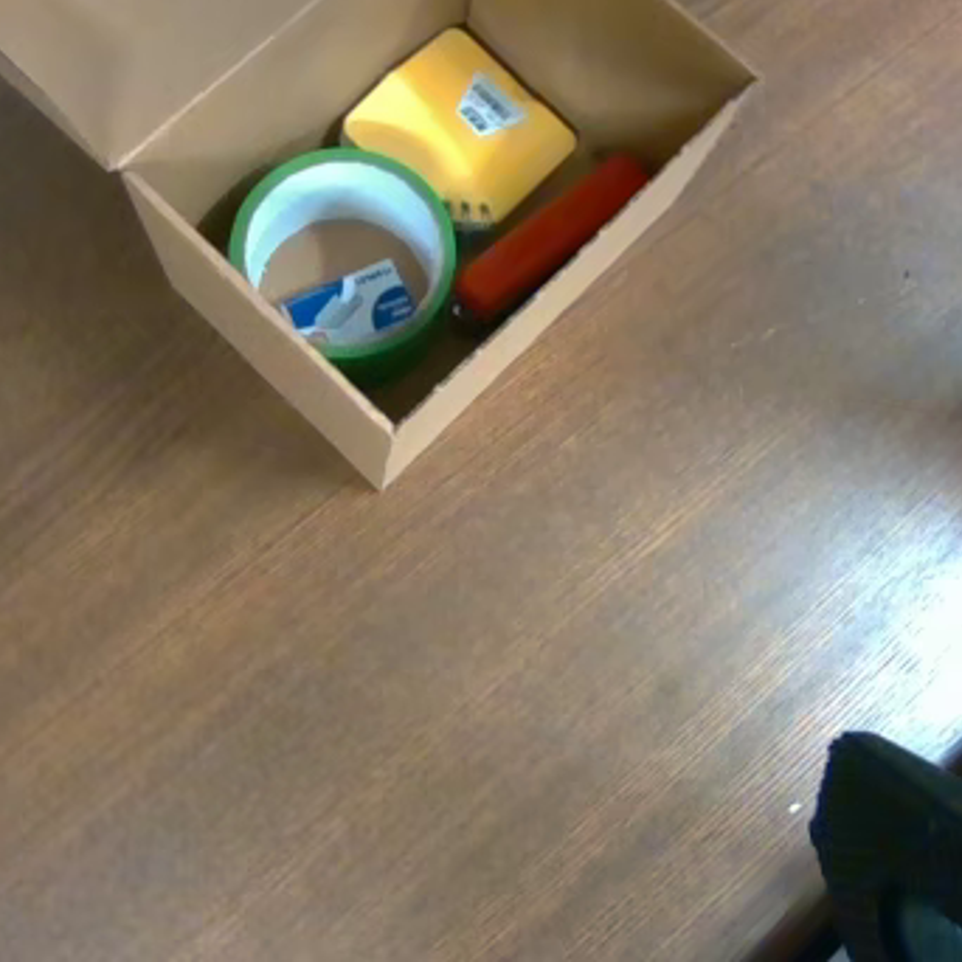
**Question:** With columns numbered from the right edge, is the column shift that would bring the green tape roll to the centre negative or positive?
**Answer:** Negative

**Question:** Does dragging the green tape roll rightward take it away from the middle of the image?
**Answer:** No

